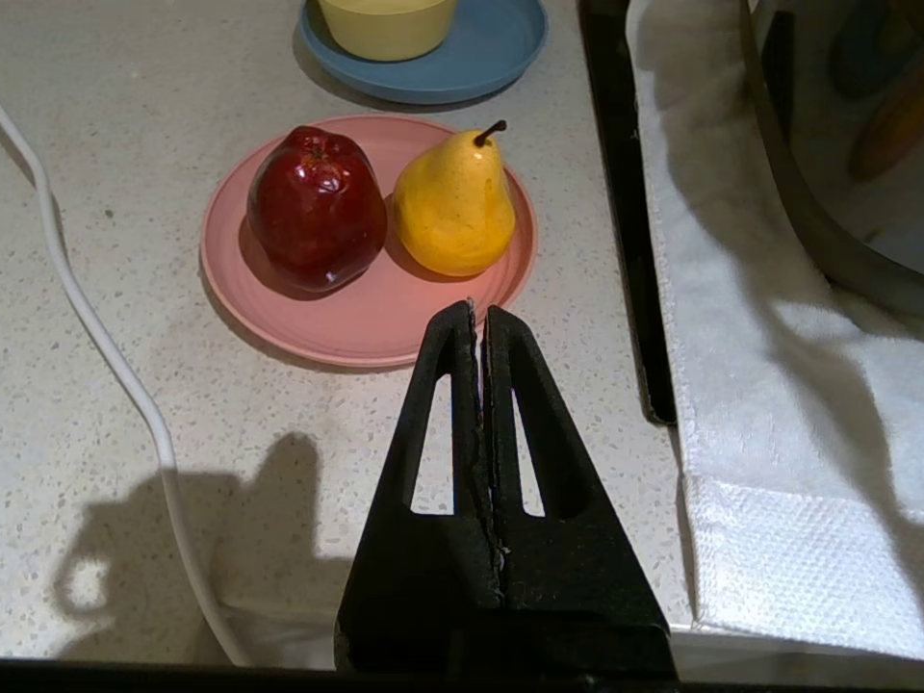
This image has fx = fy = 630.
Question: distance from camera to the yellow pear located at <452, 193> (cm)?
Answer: 31.3 cm.

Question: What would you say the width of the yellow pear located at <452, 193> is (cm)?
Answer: 6.1 cm.

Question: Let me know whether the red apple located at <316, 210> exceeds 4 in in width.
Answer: No.

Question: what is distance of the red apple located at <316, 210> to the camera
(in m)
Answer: 0.290 m.

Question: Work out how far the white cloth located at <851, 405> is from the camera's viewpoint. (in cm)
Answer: 31.6 cm.

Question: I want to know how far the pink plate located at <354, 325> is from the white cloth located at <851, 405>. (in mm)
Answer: 260 mm.

